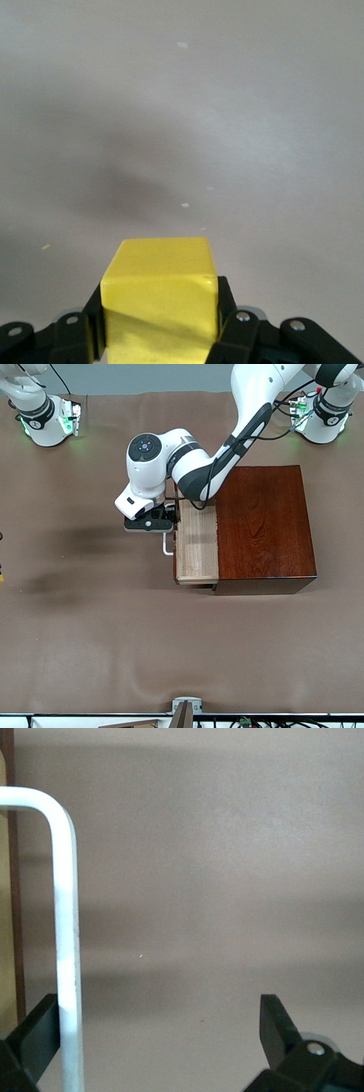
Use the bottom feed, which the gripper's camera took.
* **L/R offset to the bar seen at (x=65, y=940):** Left: 0.036 m
